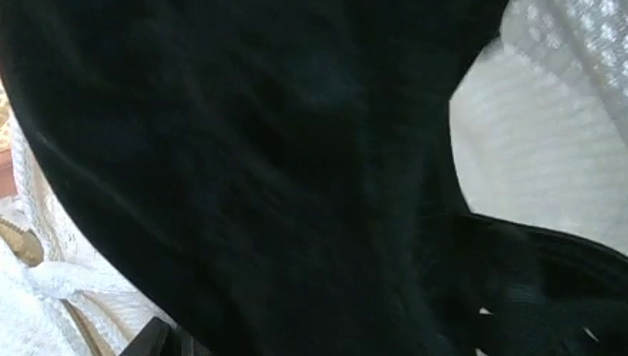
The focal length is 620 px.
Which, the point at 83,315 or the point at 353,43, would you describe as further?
the point at 83,315

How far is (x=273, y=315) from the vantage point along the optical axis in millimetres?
81

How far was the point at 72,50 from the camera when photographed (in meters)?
0.075

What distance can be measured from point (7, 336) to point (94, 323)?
1.21 inches

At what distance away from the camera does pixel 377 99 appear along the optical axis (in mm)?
79

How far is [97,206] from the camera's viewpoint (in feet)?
0.263

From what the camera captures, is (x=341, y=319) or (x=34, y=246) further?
(x=34, y=246)

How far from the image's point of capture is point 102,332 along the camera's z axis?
0.690 feet

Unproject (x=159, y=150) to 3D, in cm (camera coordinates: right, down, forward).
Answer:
(-2.0, -0.3, 7.8)

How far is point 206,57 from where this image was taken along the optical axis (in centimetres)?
7.5

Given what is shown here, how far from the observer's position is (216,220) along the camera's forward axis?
7.9 cm

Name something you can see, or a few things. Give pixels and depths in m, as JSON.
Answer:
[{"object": "black bra", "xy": [243, 109], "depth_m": 0.076}]

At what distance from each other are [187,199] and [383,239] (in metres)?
0.025

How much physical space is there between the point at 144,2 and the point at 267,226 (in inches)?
1.22

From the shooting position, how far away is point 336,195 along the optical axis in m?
0.078

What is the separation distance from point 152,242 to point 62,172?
0.015 meters

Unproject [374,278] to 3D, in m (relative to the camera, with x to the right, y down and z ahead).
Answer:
(0.007, 0.013, 0.081)
